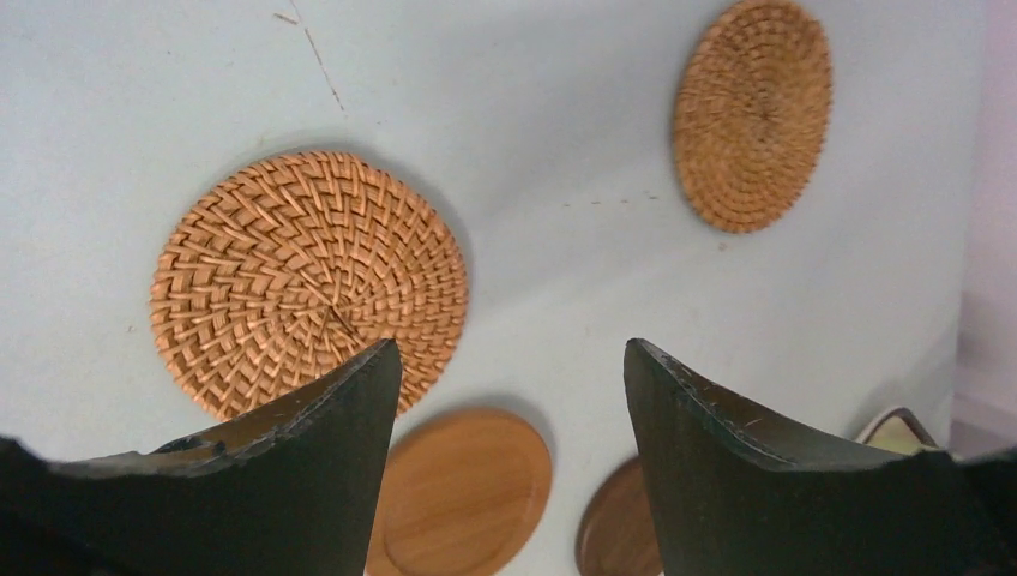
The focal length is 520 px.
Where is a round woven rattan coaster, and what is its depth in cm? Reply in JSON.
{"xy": [312, 267], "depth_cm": 16.4}
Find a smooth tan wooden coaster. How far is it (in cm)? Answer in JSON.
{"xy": [468, 471], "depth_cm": 21.6}
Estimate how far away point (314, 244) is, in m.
0.163
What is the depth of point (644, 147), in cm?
22.0
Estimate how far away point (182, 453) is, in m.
0.068
